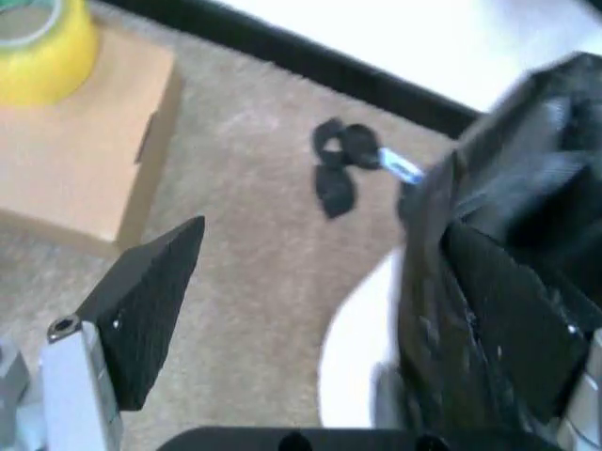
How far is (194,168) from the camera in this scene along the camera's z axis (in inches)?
14.52

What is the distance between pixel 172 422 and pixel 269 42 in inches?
14.49

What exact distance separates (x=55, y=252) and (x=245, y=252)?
194 mm

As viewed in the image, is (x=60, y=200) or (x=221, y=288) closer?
(x=60, y=200)

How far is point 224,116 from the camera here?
39.6cm

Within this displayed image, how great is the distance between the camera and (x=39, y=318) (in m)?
0.291

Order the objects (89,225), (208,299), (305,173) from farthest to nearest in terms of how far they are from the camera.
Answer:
(305,173), (208,299), (89,225)

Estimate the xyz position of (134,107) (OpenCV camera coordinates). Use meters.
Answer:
(-0.172, -0.094, 0.315)

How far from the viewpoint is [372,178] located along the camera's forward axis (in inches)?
16.94

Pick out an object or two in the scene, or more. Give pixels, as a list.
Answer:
- bag (498, 283)

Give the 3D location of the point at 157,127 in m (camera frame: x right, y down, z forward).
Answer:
(-0.152, -0.081, 0.326)

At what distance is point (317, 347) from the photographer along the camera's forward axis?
34.8 centimetres

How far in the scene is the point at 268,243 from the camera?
36.8 centimetres

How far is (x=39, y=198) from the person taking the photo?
0.896 ft

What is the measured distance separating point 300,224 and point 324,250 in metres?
0.039

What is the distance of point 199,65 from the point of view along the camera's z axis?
16.04 inches

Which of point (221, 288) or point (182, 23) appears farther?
point (182, 23)

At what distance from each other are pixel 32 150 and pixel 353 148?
0.362 m
